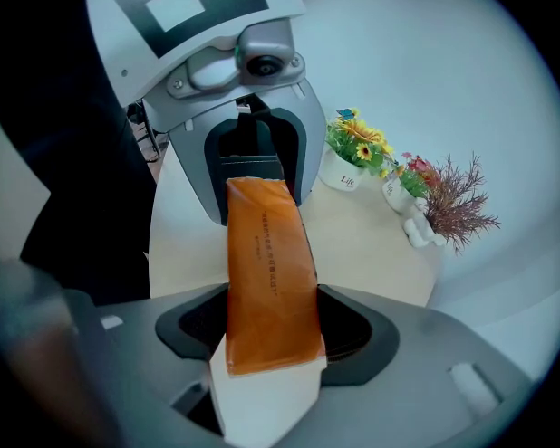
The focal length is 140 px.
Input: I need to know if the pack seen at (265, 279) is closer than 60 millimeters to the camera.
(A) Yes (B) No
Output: (B) No
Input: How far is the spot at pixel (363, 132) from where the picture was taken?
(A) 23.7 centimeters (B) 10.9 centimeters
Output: (A) 23.7 centimeters
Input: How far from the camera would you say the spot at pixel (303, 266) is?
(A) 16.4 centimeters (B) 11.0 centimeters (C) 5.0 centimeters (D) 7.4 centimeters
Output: (B) 11.0 centimeters
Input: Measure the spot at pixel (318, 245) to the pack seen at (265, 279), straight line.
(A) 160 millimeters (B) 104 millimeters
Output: (A) 160 millimeters
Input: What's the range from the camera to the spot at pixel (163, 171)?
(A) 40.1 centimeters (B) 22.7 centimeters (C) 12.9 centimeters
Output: (B) 22.7 centimeters
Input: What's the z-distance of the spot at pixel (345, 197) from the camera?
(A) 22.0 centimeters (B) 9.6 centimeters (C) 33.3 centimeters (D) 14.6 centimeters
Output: (C) 33.3 centimeters
